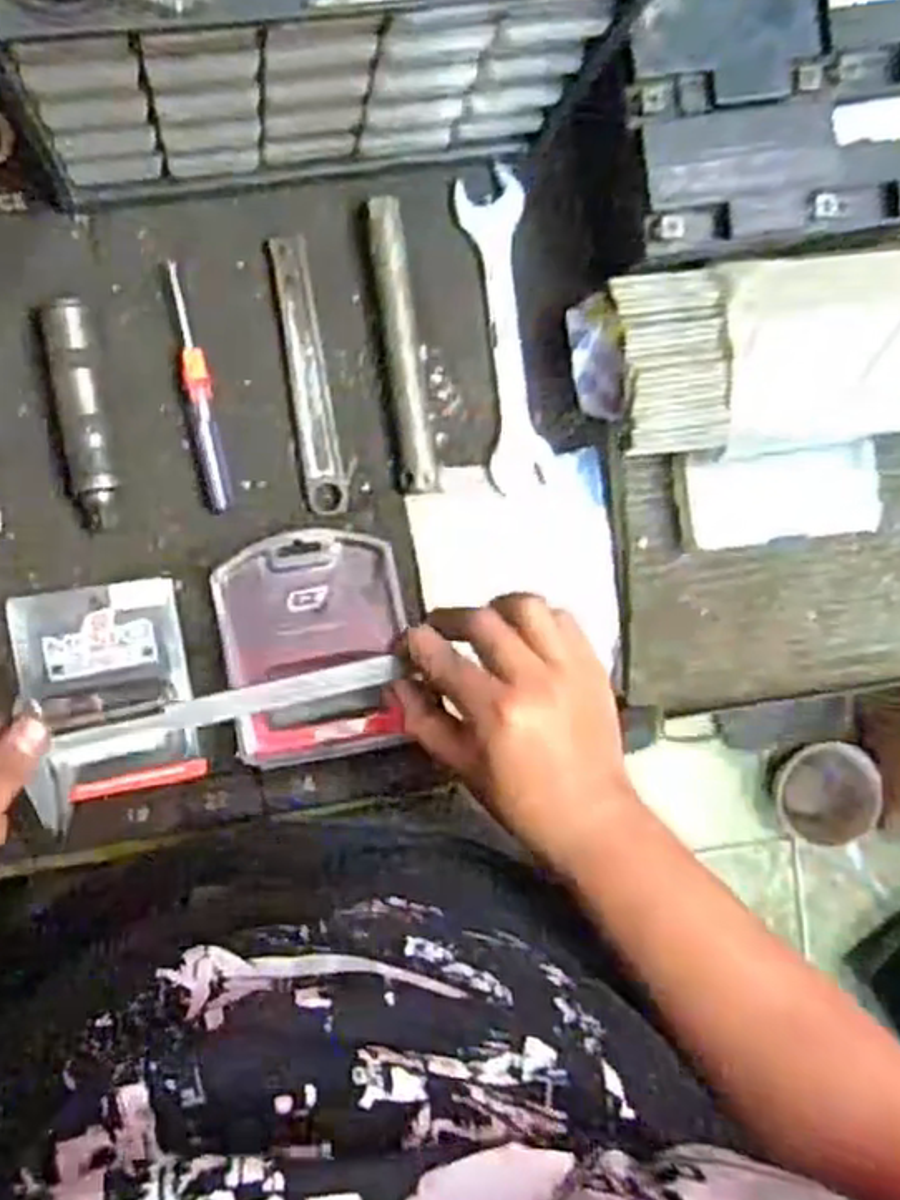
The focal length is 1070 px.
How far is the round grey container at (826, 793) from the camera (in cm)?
149.7
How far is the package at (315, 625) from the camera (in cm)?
67.0
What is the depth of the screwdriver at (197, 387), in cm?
65.9
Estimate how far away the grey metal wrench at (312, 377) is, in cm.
67.2
